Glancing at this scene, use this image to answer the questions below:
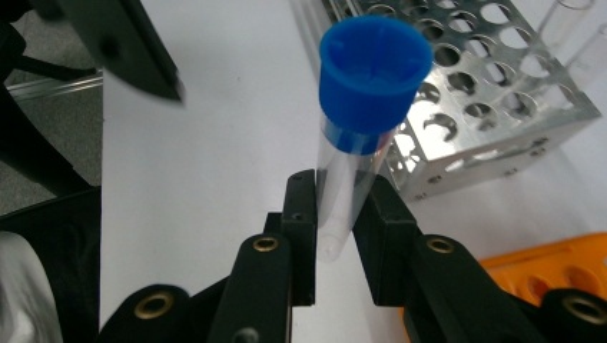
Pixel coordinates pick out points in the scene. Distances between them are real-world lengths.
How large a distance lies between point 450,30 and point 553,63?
0.062 meters

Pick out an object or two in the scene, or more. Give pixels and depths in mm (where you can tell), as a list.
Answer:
- blue cap (372,79)
- metal rack (487,92): 178 mm

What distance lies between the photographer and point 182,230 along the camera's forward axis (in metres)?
0.236

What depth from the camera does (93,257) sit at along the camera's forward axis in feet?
1.113

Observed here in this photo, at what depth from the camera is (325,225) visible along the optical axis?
0.086 meters

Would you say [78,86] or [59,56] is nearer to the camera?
[78,86]

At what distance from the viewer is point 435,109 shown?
0.175 metres

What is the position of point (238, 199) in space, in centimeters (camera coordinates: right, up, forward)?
(-5.0, -2.1, 24.2)

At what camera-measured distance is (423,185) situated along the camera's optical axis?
0.201 metres

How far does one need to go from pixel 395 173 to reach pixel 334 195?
165mm

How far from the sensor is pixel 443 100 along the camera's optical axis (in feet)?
0.582

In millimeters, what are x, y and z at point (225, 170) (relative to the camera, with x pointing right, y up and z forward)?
(-63, 2, 253)

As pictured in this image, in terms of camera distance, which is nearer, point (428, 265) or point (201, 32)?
point (428, 265)

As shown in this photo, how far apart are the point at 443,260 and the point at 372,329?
0.160 metres

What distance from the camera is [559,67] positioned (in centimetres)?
18.0

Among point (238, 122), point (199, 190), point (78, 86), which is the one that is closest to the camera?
point (199, 190)

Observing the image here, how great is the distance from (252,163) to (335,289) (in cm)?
11.6

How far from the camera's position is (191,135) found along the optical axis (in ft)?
0.885
